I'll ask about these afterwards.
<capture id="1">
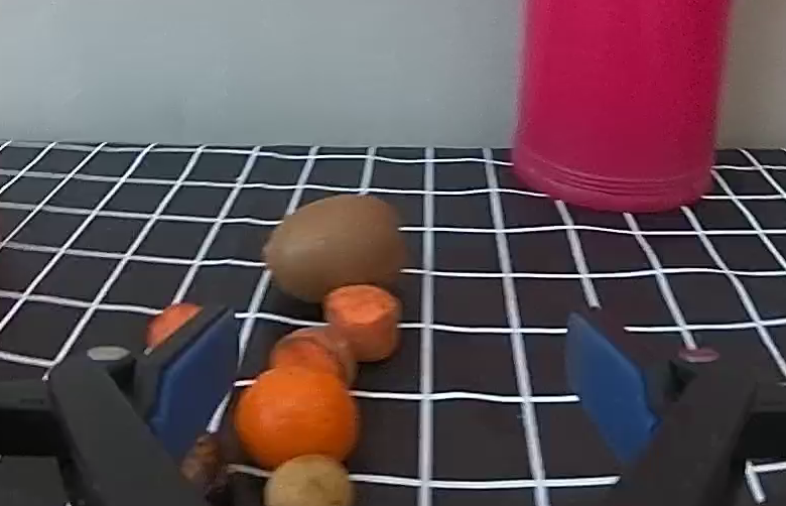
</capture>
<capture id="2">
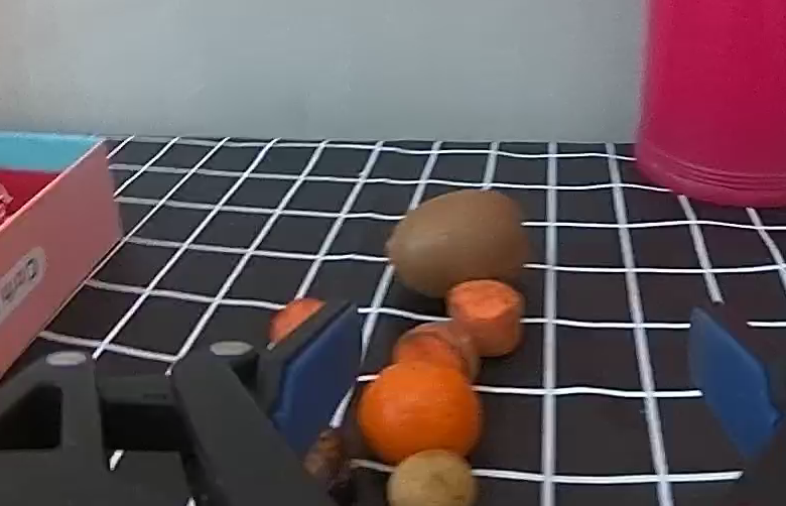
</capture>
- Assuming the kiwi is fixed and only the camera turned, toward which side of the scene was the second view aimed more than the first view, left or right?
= left
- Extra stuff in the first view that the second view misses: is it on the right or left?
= right
